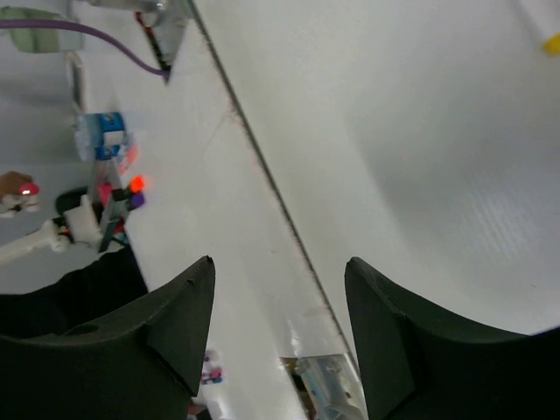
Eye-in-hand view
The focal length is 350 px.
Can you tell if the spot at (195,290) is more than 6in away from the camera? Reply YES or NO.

NO

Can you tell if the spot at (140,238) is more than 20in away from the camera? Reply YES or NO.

YES

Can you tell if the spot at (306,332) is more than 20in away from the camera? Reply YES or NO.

NO

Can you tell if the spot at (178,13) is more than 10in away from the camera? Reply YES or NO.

YES

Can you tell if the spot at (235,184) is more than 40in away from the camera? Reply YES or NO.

NO

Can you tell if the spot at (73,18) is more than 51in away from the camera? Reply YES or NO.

NO

